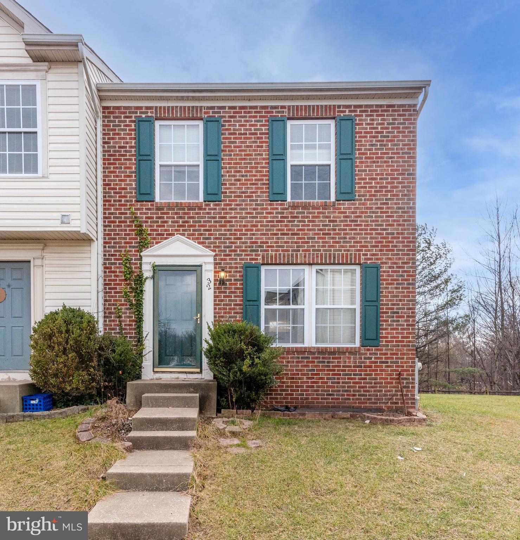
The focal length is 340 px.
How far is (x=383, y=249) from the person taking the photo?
597cm

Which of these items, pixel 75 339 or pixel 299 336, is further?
pixel 299 336

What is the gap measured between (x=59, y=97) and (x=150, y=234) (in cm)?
250

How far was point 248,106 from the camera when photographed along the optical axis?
6.02 metres

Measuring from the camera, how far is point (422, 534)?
9.11ft

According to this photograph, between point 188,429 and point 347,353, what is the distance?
9.65 feet

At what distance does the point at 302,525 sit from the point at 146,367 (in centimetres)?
384

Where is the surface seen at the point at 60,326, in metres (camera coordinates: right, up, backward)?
(-3.03, -0.86, -5.12)

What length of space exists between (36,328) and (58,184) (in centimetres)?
226

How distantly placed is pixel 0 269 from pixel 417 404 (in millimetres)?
7560

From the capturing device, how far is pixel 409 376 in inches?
232

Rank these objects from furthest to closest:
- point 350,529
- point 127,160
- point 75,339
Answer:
point 127,160
point 75,339
point 350,529

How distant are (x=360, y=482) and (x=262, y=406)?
2.53 metres

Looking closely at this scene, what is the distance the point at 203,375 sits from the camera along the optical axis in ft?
19.3

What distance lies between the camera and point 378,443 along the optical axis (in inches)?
177

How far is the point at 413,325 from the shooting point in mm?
5930

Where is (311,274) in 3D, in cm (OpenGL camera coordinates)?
(92, -8, -603)

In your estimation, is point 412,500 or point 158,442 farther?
point 158,442

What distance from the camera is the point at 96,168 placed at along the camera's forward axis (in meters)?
5.86

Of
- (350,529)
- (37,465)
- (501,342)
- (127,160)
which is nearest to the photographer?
(350,529)

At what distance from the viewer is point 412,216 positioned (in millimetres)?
5965

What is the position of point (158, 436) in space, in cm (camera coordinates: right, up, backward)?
(-124, -204, -412)

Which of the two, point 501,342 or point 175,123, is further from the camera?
point 501,342
